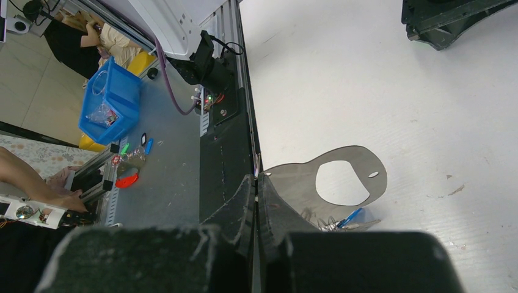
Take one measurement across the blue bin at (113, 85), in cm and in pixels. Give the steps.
Real size ≈ 24.0 cm
Edges: (87, 135), (133, 75)
Size in pixels = √((133 - 87)² + (135 - 75)²) = 76 px
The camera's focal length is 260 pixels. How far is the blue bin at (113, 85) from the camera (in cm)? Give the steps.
Depth = focal length × real size / size in pixels = 260 × 24.0 / 76 = 82.1 cm
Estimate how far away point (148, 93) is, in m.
0.836
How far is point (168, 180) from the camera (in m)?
0.594
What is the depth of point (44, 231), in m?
0.897
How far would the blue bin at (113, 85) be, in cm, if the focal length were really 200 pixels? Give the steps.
Depth = focal length × real size / size in pixels = 200 × 24.0 / 76 = 63.2 cm
